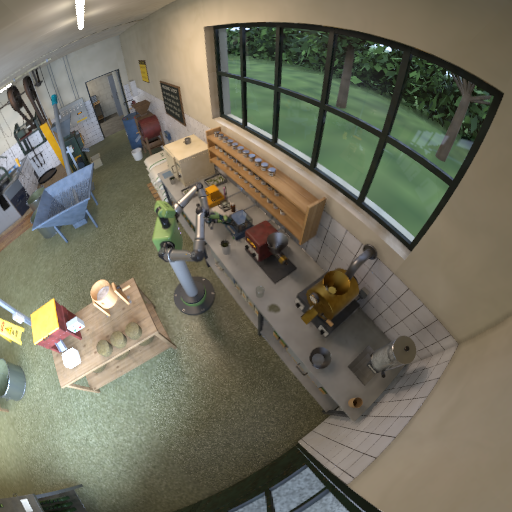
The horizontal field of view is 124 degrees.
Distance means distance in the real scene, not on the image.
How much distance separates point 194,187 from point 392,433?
2380 millimetres

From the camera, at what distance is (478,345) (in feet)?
2.711

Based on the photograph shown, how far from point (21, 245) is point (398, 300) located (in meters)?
6.636

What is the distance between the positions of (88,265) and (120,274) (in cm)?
73.8

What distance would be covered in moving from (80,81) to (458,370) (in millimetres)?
8889

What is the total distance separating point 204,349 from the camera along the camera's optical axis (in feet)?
8.320

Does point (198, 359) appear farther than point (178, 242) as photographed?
Yes

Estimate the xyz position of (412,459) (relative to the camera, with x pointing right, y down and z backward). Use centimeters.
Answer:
(64.3, 83.6, -55.4)

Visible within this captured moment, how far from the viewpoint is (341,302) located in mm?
1496

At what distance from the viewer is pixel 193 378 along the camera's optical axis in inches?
91.90

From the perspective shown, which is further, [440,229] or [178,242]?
[178,242]

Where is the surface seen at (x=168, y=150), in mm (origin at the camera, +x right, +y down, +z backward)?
(-1104, -1331, -2636)

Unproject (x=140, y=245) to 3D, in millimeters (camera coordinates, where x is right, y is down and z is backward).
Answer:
(-1810, -165, -3397)

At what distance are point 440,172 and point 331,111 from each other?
765 millimetres

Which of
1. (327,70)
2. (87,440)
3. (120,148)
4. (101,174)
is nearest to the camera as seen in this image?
(327,70)

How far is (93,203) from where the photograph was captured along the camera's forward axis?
13.265 ft

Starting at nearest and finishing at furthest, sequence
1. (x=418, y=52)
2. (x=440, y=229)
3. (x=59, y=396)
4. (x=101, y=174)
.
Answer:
(x=418, y=52), (x=440, y=229), (x=59, y=396), (x=101, y=174)

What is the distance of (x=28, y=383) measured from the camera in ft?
6.437

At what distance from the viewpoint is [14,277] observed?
2.980 metres

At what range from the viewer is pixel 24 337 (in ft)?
7.739

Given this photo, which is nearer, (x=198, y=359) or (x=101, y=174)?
(x=198, y=359)

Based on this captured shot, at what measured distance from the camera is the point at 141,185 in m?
4.278

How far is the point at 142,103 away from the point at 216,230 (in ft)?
13.673
